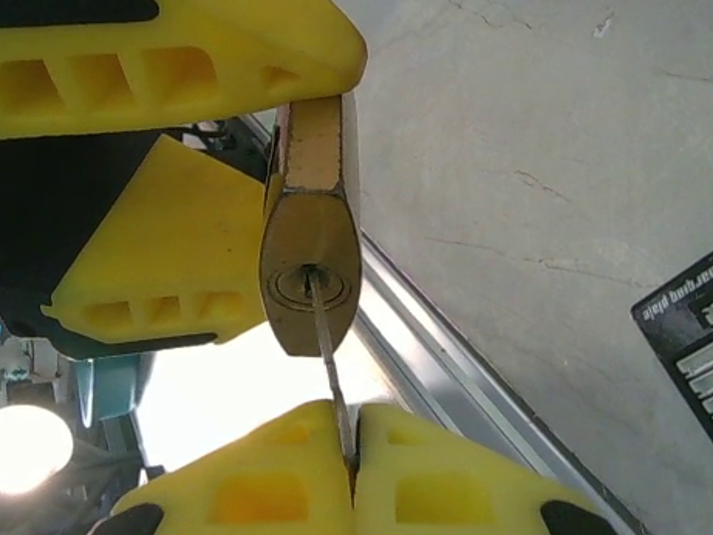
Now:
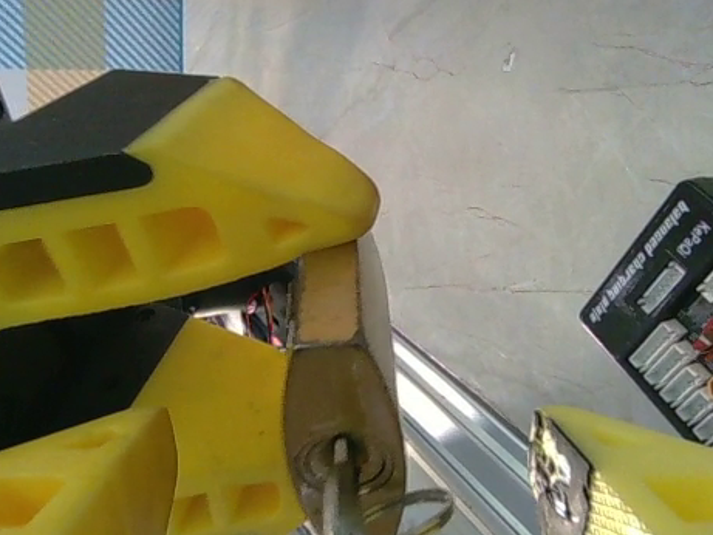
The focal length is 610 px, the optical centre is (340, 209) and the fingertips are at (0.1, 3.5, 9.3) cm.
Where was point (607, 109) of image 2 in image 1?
[707, 102]
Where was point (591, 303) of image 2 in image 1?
[648, 300]
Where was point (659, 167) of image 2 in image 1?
out of view
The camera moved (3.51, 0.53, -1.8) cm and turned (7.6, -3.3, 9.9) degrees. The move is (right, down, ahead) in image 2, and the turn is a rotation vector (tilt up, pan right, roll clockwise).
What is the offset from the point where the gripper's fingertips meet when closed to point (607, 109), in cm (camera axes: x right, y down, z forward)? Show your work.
In image 1: (707, 102)
Lens distortion: small
With the camera's turn undone = (707, 102) rotated by (-7.6, 3.3, -9.9) degrees = (730, 116)
Shift in x = 730 − 607 = 123 px
Pixels from centre = 730 − 340 = 390 px
Depth = (focal length × move right − pixels from centre × move ahead) ÷ shift = (610 × 3.51 − 390 × (-1.8)) ÷ 123 = (2141.1 − (-702)) ÷ 123 = 2843.1 ÷ 123 = 23.1 cm
Right of the camera = (x − centre x) × depth ÷ focal length = (607 − 340) × 23.1 ÷ 610 = 10.1 cm
Down from the camera = (y − centre y) × depth ÷ focal length = (109 − 209) × 23.1 ÷ 610 = -3.8 cm
Offset = (right, down, depth) − fingertips = (10.1, -3.8, 23.1) − (0.1, 3.5, 9.3) = (10.0, -7.3, 13.8) cm
Would closing now pinch that exact spot? no
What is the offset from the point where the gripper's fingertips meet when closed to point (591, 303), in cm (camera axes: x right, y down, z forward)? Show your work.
In image 1: (648, 300)
Lens distortion: small
With the camera's turn undone = (648, 300) rotated by (-7.6, 3.3, -9.9) degrees = (720, 327)
Shift in x = 720 − 591 = 129 px
Pixels from centre = 720 − 340 = 380 px
Depth = (focal length × move right − pixels from centre × move ahead) ÷ shift = (610 × 3.51 − 380 × (-1.8)) ÷ 129 = (2141.1 − (-684)) ÷ 129 = 2825.1 ÷ 129 = 21.9 cm
Right of the camera = (x − centre x) × depth ÷ focal length = (591 − 340) × 21.9 ÷ 610 = 9.0 cm
Down from the camera = (y − centre y) × depth ÷ focal length = (303 − 209) × 21.9 ÷ 610 = 3.4 cm
Offset = (right, down, depth) − fingertips = (9.0, 3.4, 21.9) − (0.1, 3.5, 9.3) = (8.9, -0.1, 12.6) cm
Would closing now pinch that exact spot? no
